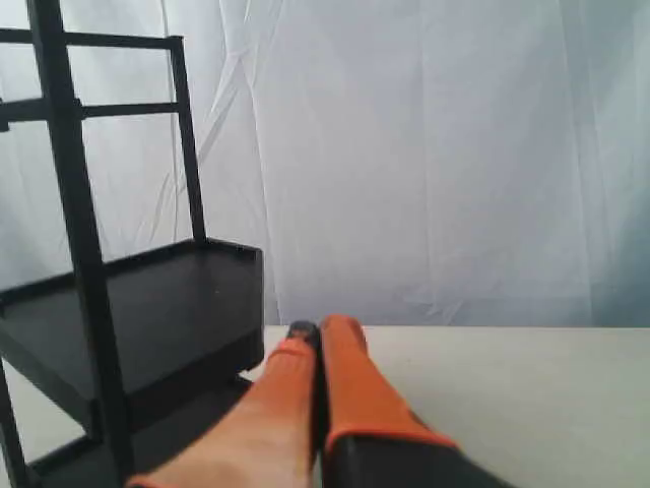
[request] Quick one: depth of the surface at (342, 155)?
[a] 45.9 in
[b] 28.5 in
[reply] [b] 28.5 in
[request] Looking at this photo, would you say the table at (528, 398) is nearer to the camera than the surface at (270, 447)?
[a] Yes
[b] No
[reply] [b] No
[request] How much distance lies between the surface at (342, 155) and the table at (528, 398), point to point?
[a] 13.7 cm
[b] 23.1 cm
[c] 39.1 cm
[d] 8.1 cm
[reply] [c] 39.1 cm
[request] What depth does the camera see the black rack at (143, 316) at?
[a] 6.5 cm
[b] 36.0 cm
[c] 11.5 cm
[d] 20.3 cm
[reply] [b] 36.0 cm
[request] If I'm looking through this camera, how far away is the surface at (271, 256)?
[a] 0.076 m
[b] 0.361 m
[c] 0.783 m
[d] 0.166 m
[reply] [c] 0.783 m
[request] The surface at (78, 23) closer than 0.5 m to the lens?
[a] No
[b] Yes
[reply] [a] No
